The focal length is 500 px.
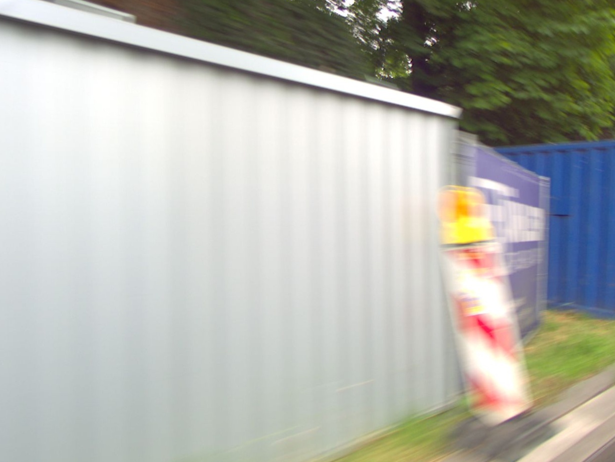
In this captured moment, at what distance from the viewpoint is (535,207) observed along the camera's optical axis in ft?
18.6

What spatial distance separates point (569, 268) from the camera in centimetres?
707

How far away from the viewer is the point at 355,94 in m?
2.93

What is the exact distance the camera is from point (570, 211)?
23.1 feet

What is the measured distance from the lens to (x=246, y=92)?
2.41 metres

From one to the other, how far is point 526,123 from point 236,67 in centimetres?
1439

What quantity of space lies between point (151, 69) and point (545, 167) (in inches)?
263

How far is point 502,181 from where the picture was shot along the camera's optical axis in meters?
4.26

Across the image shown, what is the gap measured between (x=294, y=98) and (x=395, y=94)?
763mm

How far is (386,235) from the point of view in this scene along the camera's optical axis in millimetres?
3081

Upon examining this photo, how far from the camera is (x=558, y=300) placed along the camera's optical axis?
720cm

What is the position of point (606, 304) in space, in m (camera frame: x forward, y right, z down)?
(6.75, 4.02, 0.95)

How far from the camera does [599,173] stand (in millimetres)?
6760

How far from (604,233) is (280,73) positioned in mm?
6013

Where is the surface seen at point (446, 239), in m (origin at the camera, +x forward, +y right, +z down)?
(3.45, 0.96, 0.05)

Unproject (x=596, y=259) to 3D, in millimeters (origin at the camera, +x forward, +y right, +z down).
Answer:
(7609, 4383, 414)

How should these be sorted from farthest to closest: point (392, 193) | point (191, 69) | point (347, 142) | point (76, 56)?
point (392, 193) > point (347, 142) > point (191, 69) > point (76, 56)

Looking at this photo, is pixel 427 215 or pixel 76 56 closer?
pixel 76 56

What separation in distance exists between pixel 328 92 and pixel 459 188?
3.72 ft

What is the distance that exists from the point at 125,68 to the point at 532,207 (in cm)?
465

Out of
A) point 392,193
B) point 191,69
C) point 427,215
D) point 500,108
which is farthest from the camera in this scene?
point 500,108

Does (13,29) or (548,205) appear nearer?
(13,29)

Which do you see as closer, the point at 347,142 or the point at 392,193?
the point at 347,142
